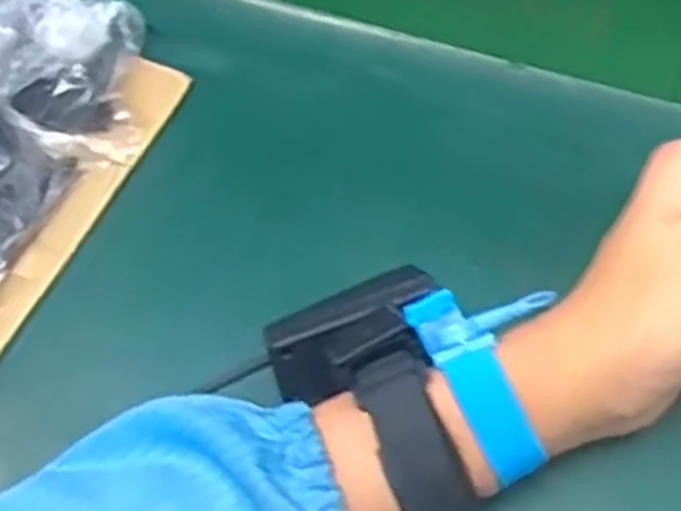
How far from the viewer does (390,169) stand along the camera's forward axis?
0.472 m

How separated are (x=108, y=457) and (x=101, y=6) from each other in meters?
0.249

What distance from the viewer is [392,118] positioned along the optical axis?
0.476 metres

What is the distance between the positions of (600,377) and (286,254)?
0.182 m

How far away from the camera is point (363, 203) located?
471 millimetres

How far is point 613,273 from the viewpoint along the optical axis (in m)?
0.349

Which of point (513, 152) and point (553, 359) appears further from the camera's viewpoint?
point (513, 152)

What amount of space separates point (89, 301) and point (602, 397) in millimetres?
239

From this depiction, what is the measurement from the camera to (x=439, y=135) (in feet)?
1.539

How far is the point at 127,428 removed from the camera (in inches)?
14.15

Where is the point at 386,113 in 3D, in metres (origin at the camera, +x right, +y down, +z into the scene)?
(0.024, -0.071, 0.477)

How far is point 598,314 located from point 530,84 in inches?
6.28

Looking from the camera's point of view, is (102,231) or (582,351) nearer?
(582,351)

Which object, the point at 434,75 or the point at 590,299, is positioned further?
the point at 434,75

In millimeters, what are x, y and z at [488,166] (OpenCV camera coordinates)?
(72, -43, 460)

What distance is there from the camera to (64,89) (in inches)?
18.76

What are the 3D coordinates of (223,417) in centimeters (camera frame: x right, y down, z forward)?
(-3.8, 5.4, 34.3)

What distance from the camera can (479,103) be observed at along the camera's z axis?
18.36 inches

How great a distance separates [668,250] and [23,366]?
0.919ft

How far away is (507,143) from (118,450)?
0.222 m

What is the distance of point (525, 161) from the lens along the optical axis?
455 millimetres
